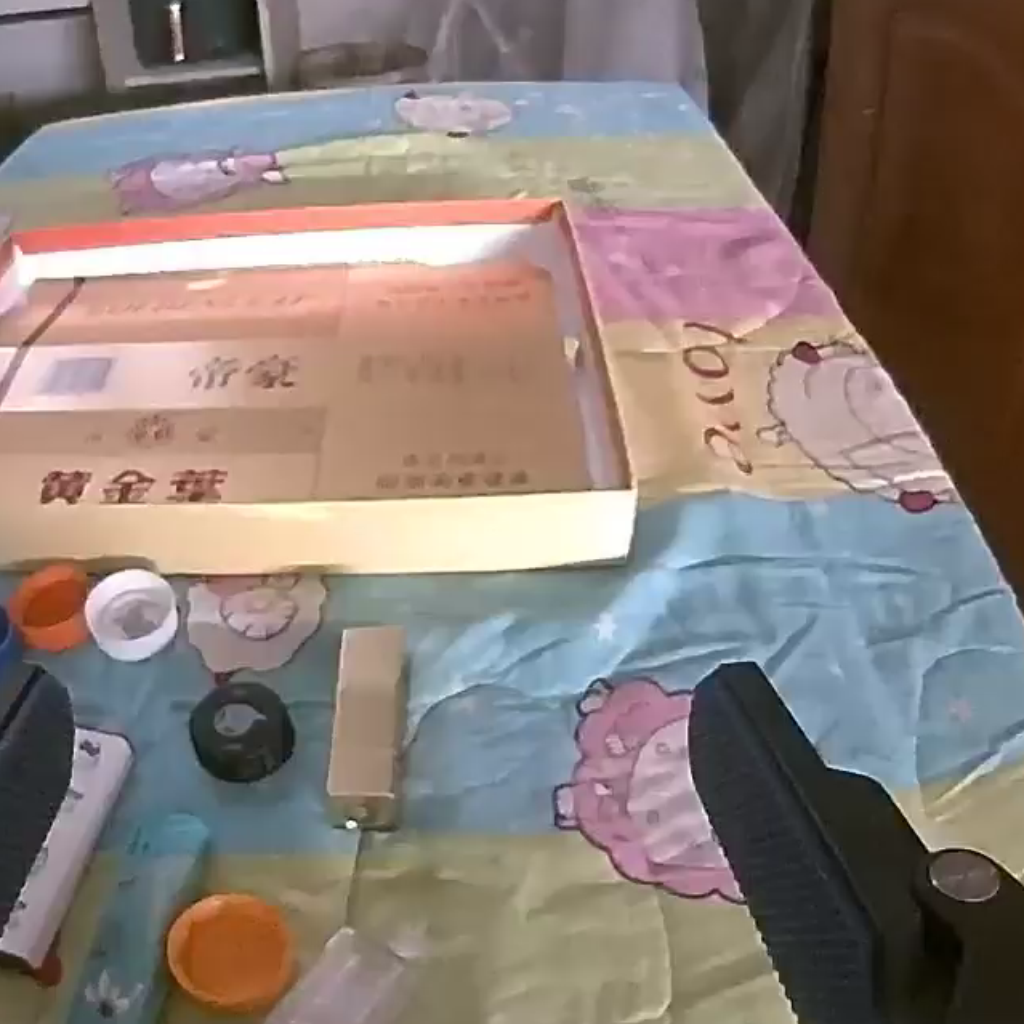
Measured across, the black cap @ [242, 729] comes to 2.9 cm.
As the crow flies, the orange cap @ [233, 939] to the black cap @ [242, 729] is 6.5 cm.
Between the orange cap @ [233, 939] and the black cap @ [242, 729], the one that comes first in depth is the orange cap.
